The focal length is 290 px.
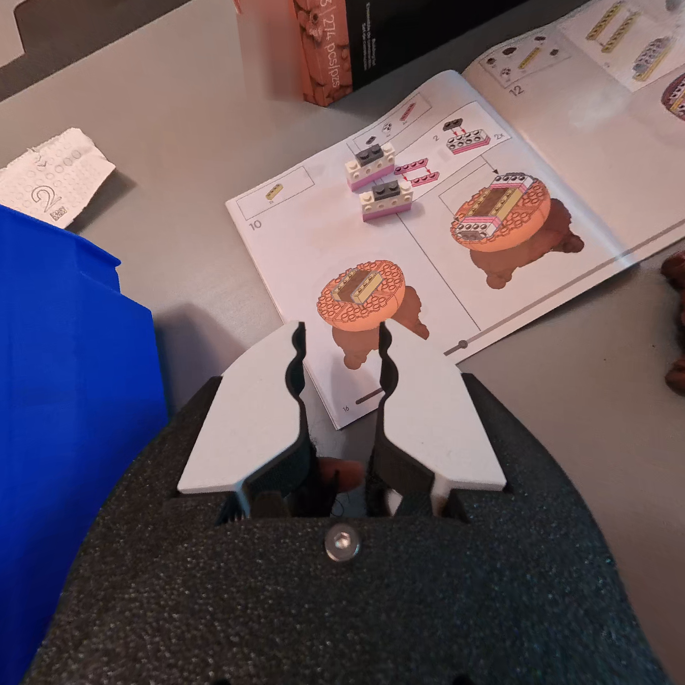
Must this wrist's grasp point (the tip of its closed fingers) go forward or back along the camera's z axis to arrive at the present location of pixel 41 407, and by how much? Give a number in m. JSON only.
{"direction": "back", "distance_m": 0.044}

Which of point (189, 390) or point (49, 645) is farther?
point (189, 390)

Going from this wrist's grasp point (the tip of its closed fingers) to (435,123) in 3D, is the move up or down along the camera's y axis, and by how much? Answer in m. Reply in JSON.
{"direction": "up", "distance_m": 0.139}

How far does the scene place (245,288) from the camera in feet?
0.622

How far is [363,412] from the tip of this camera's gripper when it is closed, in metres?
0.052

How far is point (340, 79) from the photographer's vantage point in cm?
20.5

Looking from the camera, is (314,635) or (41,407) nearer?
(314,635)

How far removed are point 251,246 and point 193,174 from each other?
3.28 inches

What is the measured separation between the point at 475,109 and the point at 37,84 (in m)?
0.388

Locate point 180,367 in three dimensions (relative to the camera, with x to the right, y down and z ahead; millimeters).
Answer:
(-102, 16, 182)

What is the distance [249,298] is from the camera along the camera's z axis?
0.615 feet

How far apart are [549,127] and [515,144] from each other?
34 millimetres

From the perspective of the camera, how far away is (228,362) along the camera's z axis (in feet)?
0.586

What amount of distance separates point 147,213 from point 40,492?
196 mm

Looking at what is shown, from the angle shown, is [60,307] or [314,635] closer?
[314,635]

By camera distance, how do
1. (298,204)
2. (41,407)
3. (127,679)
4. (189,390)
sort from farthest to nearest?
(298,204)
(189,390)
(41,407)
(127,679)

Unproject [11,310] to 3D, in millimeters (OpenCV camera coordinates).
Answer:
(-116, -11, 101)

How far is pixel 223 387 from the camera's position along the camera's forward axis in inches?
3.50

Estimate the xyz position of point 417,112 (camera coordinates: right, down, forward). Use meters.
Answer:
(0.052, -0.160, 0.199)

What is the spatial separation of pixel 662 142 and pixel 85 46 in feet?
1.562

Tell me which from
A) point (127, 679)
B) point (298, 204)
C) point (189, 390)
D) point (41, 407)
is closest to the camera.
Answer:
point (127, 679)

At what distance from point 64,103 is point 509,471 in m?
0.419

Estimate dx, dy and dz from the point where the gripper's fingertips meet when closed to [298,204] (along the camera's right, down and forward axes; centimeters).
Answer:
(-3.1, -8.7, 5.6)

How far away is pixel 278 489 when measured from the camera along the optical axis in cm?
7.0

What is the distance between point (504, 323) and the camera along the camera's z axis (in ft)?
0.532

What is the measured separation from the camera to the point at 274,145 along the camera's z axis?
8.47 inches

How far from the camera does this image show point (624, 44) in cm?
19.6
